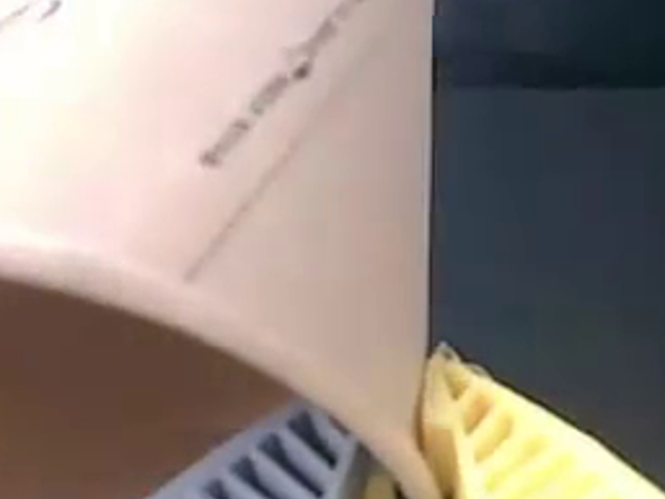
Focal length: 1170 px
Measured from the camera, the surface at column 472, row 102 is 57 cm away.
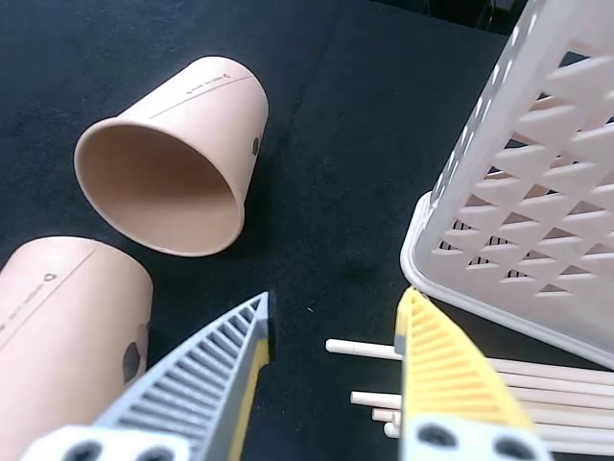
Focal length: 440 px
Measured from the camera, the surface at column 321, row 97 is 30 cm away.
